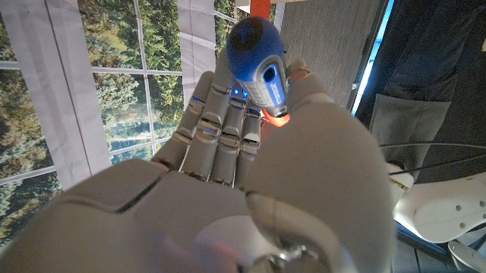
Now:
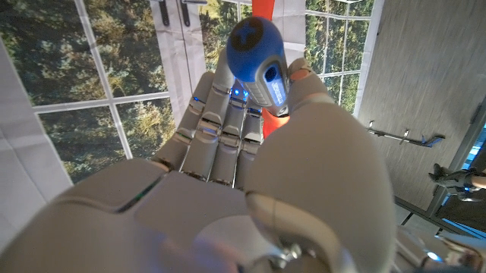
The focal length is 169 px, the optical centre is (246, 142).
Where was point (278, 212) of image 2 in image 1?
moved
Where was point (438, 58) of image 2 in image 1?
[322, 78]
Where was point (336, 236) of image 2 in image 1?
on the gripper
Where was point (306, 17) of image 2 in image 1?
[215, 17]
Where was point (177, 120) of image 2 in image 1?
[38, 102]
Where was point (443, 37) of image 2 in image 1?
[324, 63]
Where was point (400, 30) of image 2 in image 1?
[299, 52]
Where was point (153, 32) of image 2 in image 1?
out of view
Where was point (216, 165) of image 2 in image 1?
moved
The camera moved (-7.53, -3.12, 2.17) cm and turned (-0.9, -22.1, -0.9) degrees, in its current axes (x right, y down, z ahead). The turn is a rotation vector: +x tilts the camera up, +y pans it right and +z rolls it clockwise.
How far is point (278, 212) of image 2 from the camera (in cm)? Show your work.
In image 1: it moved, so can't triangulate
Estimated depth ≈ 4.9 cm
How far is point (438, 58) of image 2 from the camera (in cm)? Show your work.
In image 1: (322, 78)
Lens distortion: small, but non-square pixels can throw off triangulation
Estimated depth ≈ 128.5 cm
